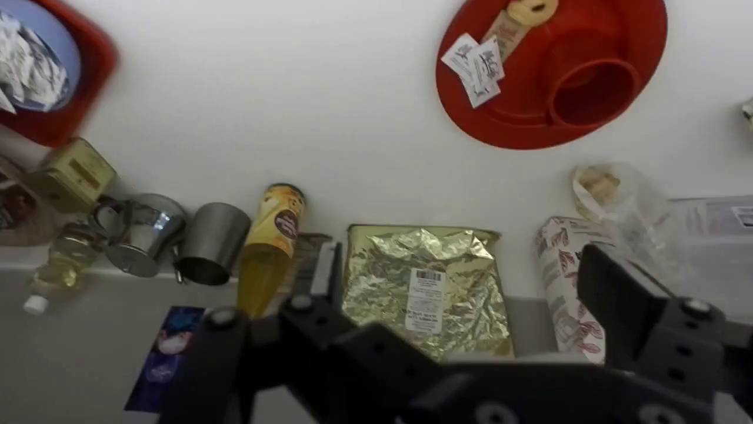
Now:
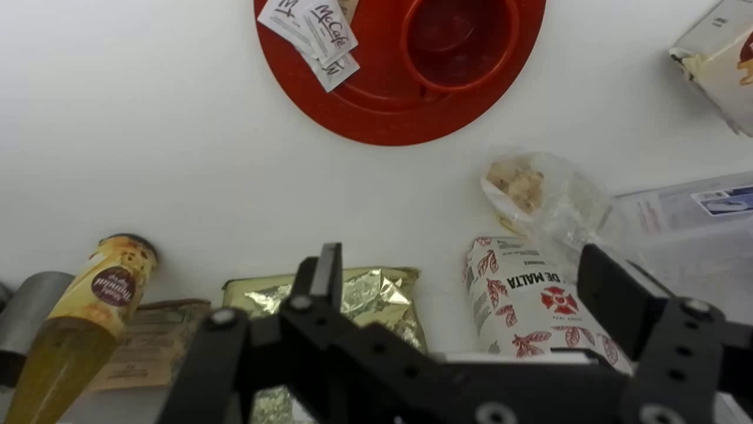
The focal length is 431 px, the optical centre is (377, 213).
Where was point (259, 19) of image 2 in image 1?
[441, 58]
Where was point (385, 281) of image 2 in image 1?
[475, 240]
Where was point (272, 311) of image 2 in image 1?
[388, 252]
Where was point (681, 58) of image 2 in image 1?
[750, 115]
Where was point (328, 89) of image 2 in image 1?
[474, 106]
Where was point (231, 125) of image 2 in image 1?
[393, 120]
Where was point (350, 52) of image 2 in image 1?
[497, 81]
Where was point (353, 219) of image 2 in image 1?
[462, 193]
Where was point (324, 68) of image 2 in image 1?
[476, 92]
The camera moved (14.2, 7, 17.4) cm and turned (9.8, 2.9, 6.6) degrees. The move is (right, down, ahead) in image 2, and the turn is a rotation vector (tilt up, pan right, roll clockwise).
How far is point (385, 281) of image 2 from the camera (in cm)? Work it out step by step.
In image 1: (475, 240)
Lens distortion: small
With the camera's turn undone = (475, 240) rotated by (-9.8, -2.9, -6.6) degrees = (461, 304)
Parallax in x = 461 - 385 = 76 px
Pixels from centre = 461 - 377 = 84 px
Depth = (focal length * move right - pixels from centre * move ahead) / parallax = (431 * 14.2 - 84 * 17.4) / 76 = (6120.2 - 1461.6) / 76 = 4658.6 / 76 = 61.3 cm
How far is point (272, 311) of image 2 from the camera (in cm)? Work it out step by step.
In image 1: (388, 252)
Lens distortion: small
With the camera's turn undone = (388, 252) rotated by (-9.8, -2.9, -6.6) degrees = (375, 328)
Parallax in x = 375 - 272 = 103 px
Pixels from centre = 375 - 377 = -2 px
Depth = (focal length * move right - pixels from centre * move ahead) / parallax = (431 * 14.2 - (-2) * 17.4) / 103 = (6120.2 - (-34.8)) / 103 = 6155 / 103 = 59.8 cm
